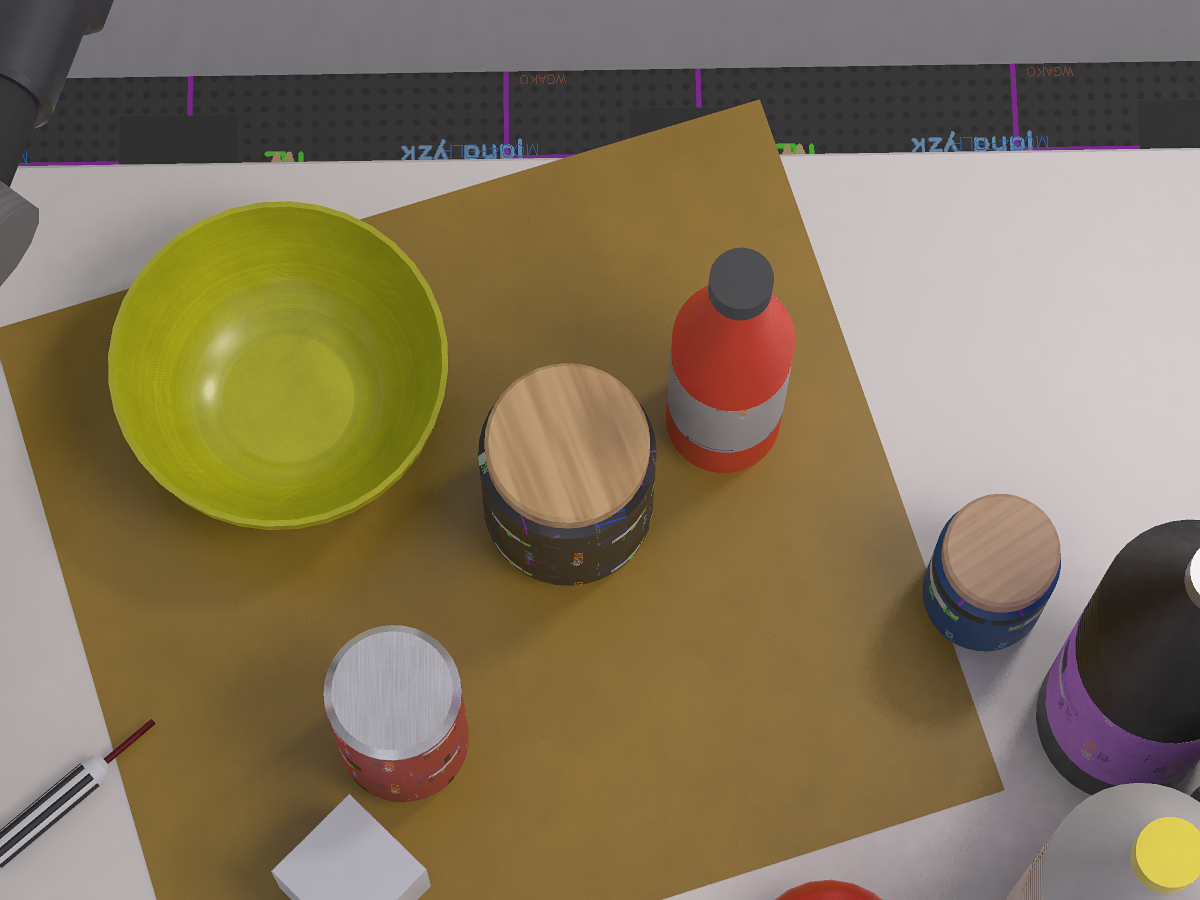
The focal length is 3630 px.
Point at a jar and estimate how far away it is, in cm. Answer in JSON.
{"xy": [992, 572], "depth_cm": 177.8}
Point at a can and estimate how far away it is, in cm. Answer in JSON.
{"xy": [397, 713], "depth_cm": 173.1}
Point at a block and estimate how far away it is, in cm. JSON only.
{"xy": [351, 861], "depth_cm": 178.0}
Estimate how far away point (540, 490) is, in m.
1.760
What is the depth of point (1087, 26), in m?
2.557
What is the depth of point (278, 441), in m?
1.890
